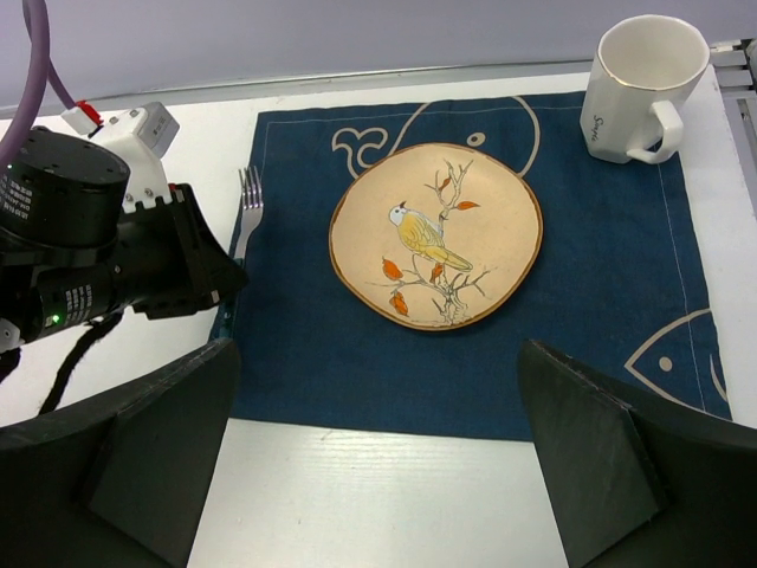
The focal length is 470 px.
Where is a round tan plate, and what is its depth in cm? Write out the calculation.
Location: (434, 236)
Edge pixels: (355, 181), (515, 288)
Span in the image = √((515 − 355)² + (288 − 181)²) = 192 px
True span ≈ 19.3 cm
Depth = focal length × true span ÷ span in the image = 470 × 19.3 ÷ 192 = 47.2 cm
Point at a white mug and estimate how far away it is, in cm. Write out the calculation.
Location: (653, 58)
Edge pixels: (591, 73), (680, 102)
Span in the image = √((680 − 591)² + (102 − 73)²) = 94 px
True span ≈ 7.3 cm
Depth = focal length × true span ÷ span in the image = 470 × 7.3 ÷ 94 = 36.5 cm
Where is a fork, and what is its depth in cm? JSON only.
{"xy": [248, 176], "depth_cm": 51.8}
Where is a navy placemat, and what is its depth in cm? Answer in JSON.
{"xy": [613, 292], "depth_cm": 41.2}
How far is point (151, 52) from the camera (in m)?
0.59
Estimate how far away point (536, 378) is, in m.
0.13
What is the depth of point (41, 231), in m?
0.23
